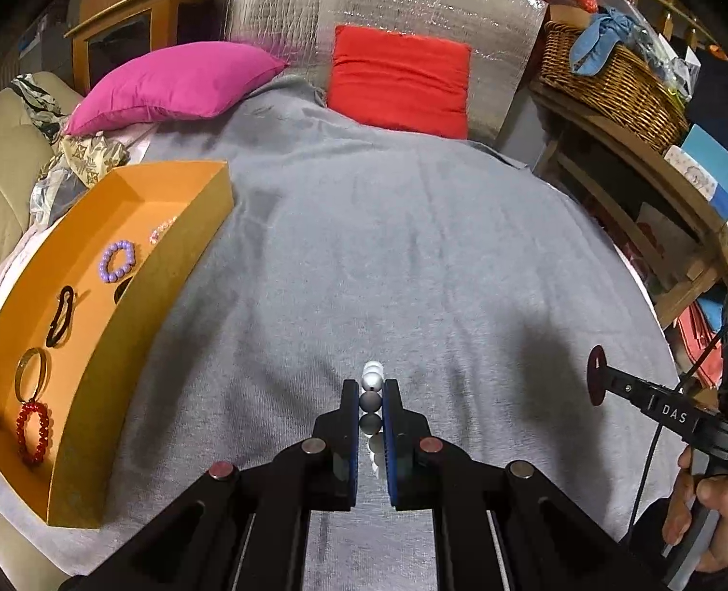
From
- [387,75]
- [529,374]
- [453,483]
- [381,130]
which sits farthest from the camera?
[387,75]

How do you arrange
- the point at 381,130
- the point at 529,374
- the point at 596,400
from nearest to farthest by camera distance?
1. the point at 596,400
2. the point at 529,374
3. the point at 381,130

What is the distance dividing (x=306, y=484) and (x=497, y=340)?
23.2 centimetres

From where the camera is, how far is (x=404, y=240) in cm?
31.5

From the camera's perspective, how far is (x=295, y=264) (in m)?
0.278

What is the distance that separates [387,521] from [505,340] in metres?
0.185

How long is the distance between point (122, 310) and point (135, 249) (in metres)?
0.143

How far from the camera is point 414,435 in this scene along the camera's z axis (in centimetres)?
8.0

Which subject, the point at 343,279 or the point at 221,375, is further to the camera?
the point at 343,279

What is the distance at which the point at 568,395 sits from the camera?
22.3 centimetres

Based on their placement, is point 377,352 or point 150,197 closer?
point 377,352

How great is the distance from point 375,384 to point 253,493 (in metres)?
0.071

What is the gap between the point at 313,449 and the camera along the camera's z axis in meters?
0.071

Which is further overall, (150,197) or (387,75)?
(387,75)

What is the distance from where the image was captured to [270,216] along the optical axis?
0.317 meters

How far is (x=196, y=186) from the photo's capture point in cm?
29.5

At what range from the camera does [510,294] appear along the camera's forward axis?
0.954 ft

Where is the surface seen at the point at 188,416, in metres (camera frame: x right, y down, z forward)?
(-0.124, 0.083, 0.170)

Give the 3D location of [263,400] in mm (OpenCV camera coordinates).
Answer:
(-70, 72, 189)

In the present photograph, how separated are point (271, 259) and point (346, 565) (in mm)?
266

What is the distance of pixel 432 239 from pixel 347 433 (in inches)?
11.00

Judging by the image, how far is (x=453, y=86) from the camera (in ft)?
2.173

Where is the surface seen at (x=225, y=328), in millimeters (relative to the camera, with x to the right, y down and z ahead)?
(-113, 26, 222)
